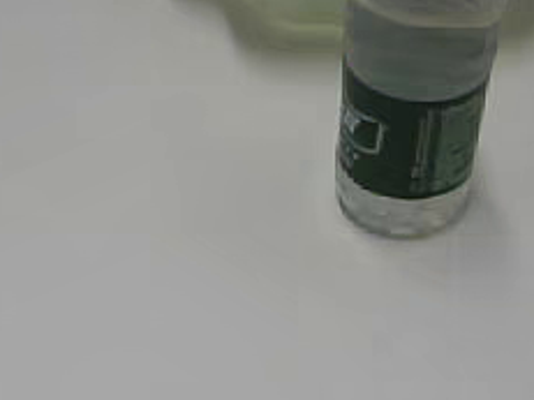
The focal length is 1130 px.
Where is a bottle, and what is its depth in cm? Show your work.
Pixel: (424, 15)
Endpoints: (349, 4), (495, 30)
Span in pixels = sqrt((495 - 349)^2 + (30 - 4)^2) = 148 px
Real span: about 5.4 cm
Depth = focal length * real span / span in pixels = 1130 * 5.4 / 148 = 41.2 cm
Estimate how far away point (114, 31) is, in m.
0.58
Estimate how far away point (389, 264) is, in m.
0.48
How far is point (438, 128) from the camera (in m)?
0.44
